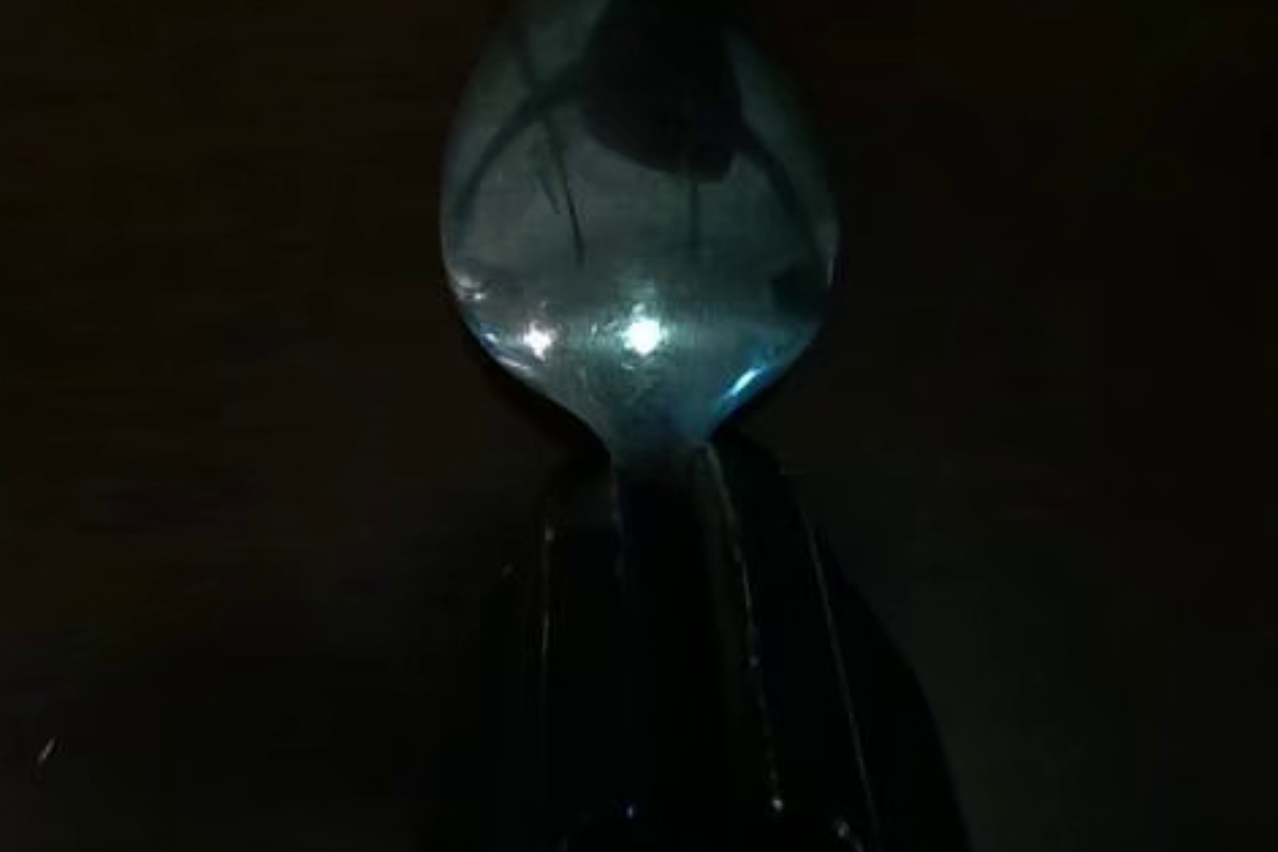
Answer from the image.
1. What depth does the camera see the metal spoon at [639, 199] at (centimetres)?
around 9.9 centimetres
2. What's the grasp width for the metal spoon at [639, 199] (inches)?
around 1.5 inches
